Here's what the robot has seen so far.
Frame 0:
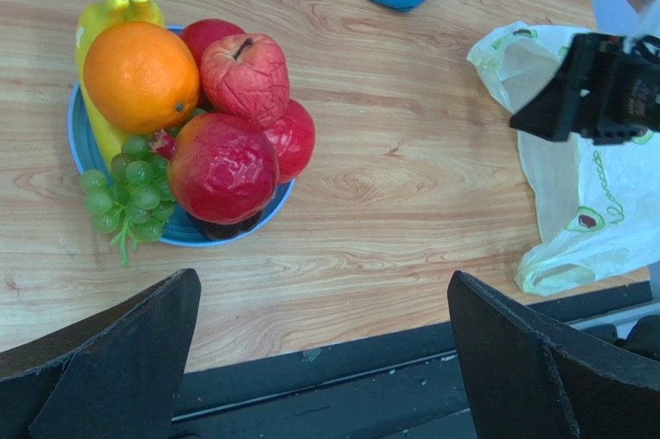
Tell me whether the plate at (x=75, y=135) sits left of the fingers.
yes
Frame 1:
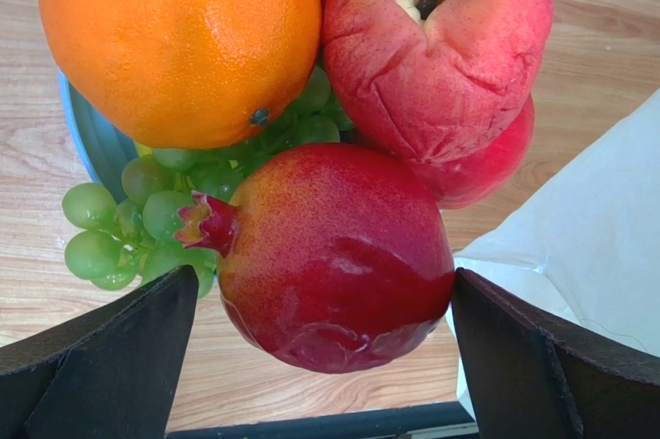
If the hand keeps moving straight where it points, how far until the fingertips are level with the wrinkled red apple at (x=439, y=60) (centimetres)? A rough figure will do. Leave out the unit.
2
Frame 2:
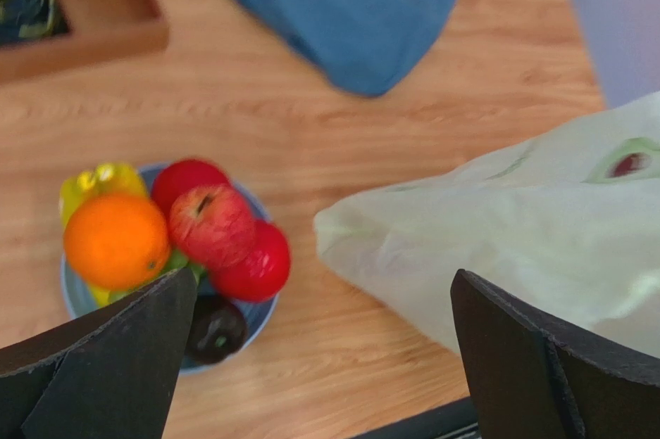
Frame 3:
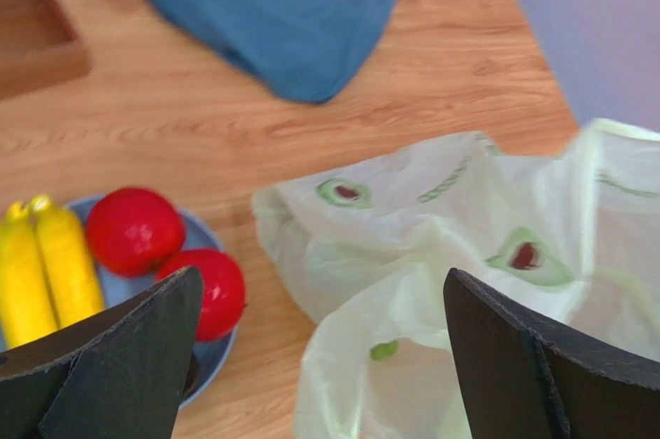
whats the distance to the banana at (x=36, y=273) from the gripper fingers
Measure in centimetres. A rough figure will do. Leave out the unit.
30
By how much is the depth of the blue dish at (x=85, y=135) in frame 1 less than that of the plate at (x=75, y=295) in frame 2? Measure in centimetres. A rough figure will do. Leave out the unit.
20
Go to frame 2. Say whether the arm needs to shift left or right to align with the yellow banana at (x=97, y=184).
left
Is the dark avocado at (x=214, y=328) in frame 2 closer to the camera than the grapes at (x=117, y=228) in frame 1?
no
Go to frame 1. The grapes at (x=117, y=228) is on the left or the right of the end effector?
left
